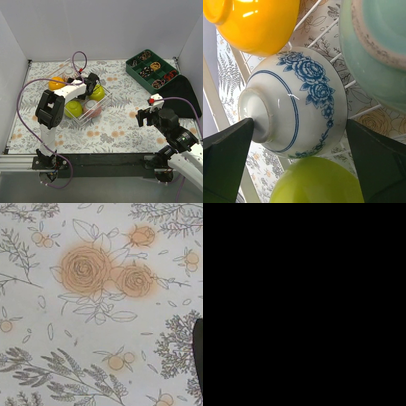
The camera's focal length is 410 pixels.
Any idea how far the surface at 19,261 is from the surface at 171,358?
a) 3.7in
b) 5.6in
b) 5.6in
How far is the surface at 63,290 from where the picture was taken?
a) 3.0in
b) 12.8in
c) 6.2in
b) 12.8in
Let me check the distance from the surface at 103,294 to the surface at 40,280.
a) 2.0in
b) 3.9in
a) 2.0in
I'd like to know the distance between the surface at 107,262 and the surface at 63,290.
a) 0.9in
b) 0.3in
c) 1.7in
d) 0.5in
c) 1.7in
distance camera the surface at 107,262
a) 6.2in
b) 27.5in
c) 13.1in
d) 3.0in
c) 13.1in
